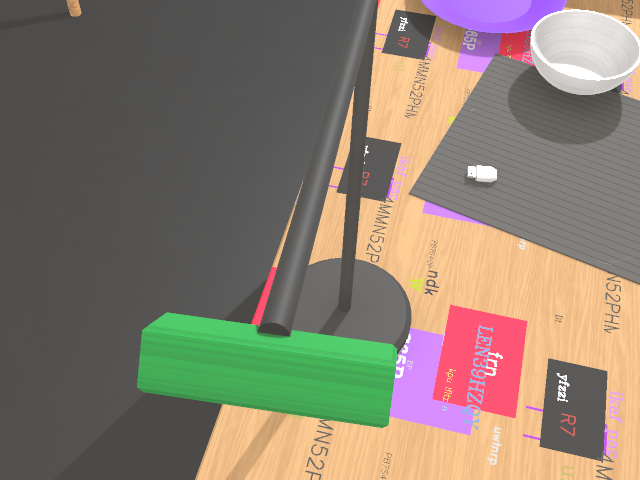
1. dist the spot at pixel (34, 273) to the plug at (482, 173)? Give it in cm. Just the number.
105
2. I'd like the distance from the camera to the spot at pixel (556, 425). Give it in cm. Just the number.
72
3. depth of the plug at (482, 173)
Give it in cm. Just the number.
89
4. What depth would a depth sensor at the camera report for the spot at pixel (338, 31)? Give it in cm. Just the number.
209
5. Determine whether the spot at pixel (34, 273) or the spot at pixel (149, 349) is closer to the camera.
spot at pixel (149, 349)
6. Distance from camera to the bowl at (584, 51): does it exceed 40 centimetres?
yes
7. Find the real distance, not the image one, between the spot at pixel (594, 30) and the bowl at (584, 51). Give it in cm. Just the number.
3
